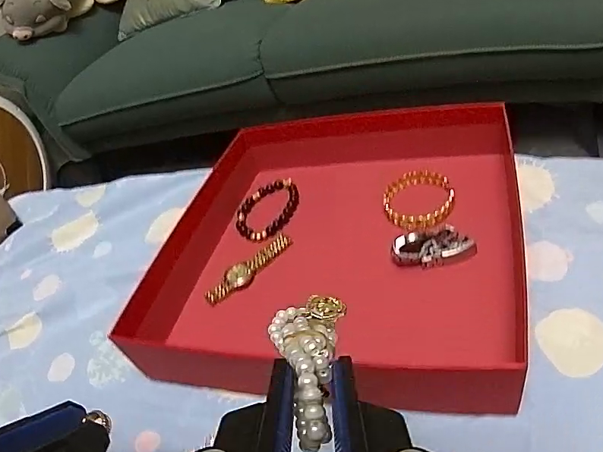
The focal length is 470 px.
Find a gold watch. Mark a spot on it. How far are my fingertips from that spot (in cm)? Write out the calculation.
Where the fingertips would meet: at (315, 377), depth ≈ 12.9 cm
Gold watch: at (236, 275), depth ≈ 34.3 cm
Ahead = object depth - fingertip depth = 34.3 - 12.9 = 21.4 cm
Right of the fingertips ≈ -5.7 cm
Down from the fingertips ≈ -1.7 cm
Straight-line distance = √(ahead² + right² + down²) = √(21.4² + (-5.7)² + (-1.7)²) = 22.2 cm
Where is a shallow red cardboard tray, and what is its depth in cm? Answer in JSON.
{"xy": [430, 340], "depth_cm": 26.4}
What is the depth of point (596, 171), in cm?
32.0
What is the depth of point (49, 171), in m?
1.297
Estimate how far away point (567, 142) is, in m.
0.955
